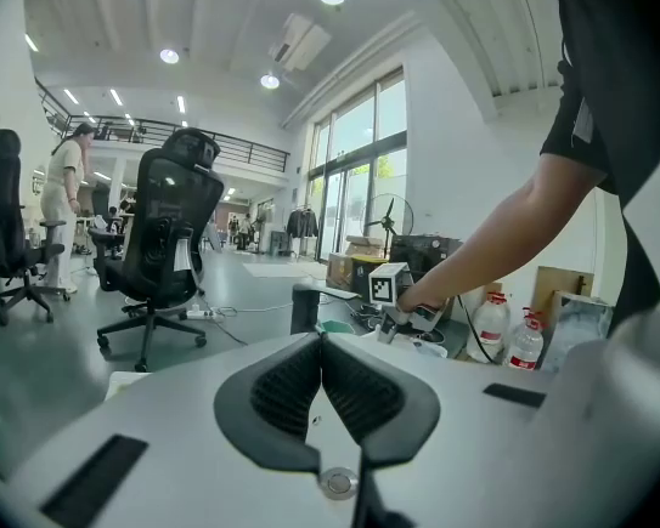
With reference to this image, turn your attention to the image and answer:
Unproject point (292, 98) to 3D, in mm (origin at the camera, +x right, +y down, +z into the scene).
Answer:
(-1256, -5679, 4797)

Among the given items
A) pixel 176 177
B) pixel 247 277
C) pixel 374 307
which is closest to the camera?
pixel 176 177

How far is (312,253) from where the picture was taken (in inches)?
215.45

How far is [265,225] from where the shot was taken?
20.720ft

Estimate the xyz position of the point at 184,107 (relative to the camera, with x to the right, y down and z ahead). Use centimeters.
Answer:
(-456.0, -481.8, 352.8)

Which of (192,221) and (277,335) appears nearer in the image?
(192,221)

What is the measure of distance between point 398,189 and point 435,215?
3.501ft

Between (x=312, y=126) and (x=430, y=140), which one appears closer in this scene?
(x=430, y=140)

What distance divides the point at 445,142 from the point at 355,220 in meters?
2.36

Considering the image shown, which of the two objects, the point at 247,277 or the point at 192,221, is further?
the point at 247,277

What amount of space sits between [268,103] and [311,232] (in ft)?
16.74

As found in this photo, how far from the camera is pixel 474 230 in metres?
1.89

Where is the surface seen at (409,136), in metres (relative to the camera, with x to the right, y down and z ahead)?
(1.320, -2.049, 2.460)

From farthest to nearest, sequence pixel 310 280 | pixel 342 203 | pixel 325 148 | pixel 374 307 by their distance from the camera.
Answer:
1. pixel 325 148
2. pixel 342 203
3. pixel 310 280
4. pixel 374 307

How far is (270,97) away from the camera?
184.14 inches

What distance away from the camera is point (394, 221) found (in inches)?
108.32

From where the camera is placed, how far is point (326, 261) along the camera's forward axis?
4.89 m

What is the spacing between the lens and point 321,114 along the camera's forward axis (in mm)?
4754

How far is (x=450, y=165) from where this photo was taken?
6.647ft

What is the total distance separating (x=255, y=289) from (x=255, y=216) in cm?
580.0

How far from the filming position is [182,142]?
0.58 metres

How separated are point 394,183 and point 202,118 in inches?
243.16

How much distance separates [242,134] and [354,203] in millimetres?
4647
